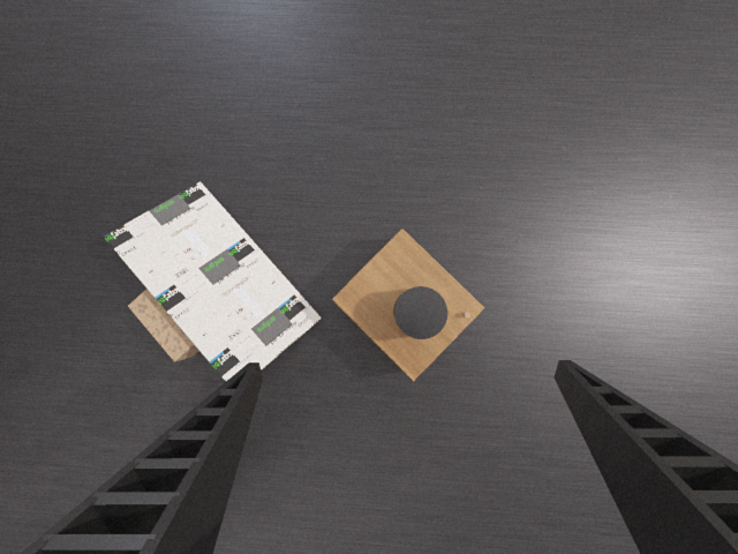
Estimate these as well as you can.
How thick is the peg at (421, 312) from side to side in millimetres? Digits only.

38

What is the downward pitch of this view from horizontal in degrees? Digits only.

86

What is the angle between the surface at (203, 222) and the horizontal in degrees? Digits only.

21

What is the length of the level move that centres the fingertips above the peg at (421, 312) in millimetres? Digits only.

25

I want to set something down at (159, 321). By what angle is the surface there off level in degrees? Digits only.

0

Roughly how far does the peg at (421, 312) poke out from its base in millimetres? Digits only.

32

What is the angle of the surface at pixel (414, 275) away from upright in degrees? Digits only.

90

